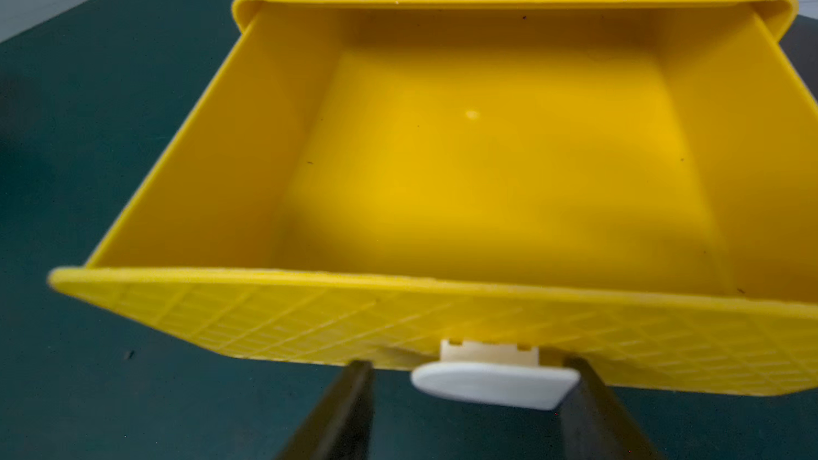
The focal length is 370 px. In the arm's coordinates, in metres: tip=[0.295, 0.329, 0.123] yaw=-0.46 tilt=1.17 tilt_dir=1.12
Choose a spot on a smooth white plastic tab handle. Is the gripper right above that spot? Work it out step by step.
Smooth white plastic tab handle: pixel (492, 384)
Where the gripper would land: (471, 391)
Gap right in the picture ≈ 0.005 m
Gap up in the picture ≈ 0.000 m
Picture right, in the arm's axes = (cos(yaw), sin(yaw)) = (cos(-0.46), sin(-0.46)) = (0.896, -0.444)
Picture up, in the arm's axes = (-sin(yaw), cos(yaw)) = (0.444, 0.896)
Move = gap right * picture right + gap up * picture up = 0.005 * (0.896, -0.444) + 0.000 * (0.444, 0.896) = (0.004, -0.002) m
Target = tip + move = (0.295, 0.329) + (0.004, -0.002) = (0.299, 0.327) m
Length of the move = sqrt(0.004^2 + (-0.002)^2) = 0.004 m
Lined up (within 0.02 m)? 0.004 < 0.02, so yes
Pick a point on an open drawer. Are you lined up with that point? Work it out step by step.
Open drawer: pixel (489, 172)
Where the gripper would land: (471, 391)
Gap right in the picture ≈ 0.011 m
Gap up in the picture ≈ 0.090 m
Picture right, in the arm's axes = (cos(yaw), sin(yaw)) = (cos(-0.46), sin(-0.46)) = (0.896, -0.444)
Picture up, in the arm's axes = (-sin(yaw), cos(yaw)) = (0.444, 0.896)
Move = gap right * picture right + gap up * picture up = 0.011 * (0.896, -0.444) + 0.090 * (0.444, 0.896) = (0.050, 0.076) m
Target = tip + move = (0.295, 0.329) + (0.050, 0.076) = (0.345, 0.405) m
Length of the move = sqrt(0.050^2 + 0.076^2) = 0.091 m
Lined up (within 0.02 m)? 0.091 >= 0.02, so no
